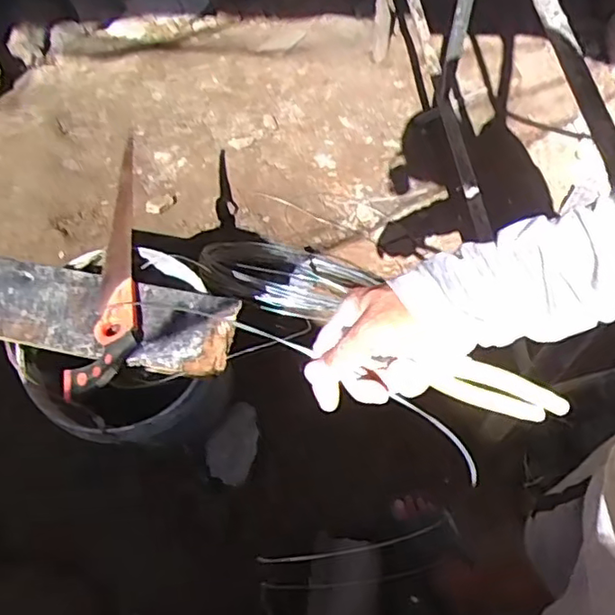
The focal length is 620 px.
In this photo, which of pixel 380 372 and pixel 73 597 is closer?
pixel 380 372

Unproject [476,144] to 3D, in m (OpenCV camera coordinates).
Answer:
(0.470, -0.455, 1.736)

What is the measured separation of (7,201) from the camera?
5.287 ft

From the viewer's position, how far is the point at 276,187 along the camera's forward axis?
1712mm

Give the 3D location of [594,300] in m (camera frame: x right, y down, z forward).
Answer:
(0.191, -0.004, 0.415)

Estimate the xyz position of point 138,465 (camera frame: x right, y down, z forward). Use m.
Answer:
(-0.332, 0.309, 1.219)

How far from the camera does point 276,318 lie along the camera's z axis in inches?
44.08

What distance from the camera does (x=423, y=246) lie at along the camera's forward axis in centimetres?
158.9

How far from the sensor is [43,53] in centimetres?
235.3

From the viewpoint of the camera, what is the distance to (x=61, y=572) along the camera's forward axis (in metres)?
1.150

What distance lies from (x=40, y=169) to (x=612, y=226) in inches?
64.23

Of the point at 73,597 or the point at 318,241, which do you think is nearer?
the point at 73,597

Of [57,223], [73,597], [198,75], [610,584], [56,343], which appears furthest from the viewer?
[198,75]

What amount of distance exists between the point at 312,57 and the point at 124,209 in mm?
1204

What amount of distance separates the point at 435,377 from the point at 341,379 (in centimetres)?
7.7

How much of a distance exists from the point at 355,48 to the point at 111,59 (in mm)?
841

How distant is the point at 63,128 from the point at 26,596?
1284mm

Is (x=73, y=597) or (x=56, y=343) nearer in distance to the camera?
(x=56, y=343)

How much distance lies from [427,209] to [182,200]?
659 millimetres

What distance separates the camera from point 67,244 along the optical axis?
159.0cm

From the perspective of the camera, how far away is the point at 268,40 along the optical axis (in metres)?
2.164

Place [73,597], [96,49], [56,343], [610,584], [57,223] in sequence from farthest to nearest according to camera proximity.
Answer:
1. [96,49]
2. [57,223]
3. [73,597]
4. [56,343]
5. [610,584]

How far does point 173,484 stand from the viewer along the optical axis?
47.87 inches
